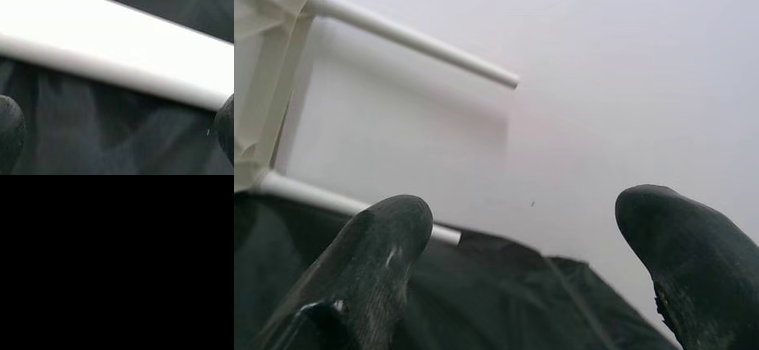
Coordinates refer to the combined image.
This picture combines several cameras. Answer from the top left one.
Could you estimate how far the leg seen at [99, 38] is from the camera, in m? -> 0.151
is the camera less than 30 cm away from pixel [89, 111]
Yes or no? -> Yes.
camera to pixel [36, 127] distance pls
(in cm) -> 15.0
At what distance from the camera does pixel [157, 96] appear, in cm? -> 17.7
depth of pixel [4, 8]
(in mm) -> 136
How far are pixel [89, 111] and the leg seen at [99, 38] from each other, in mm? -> 34
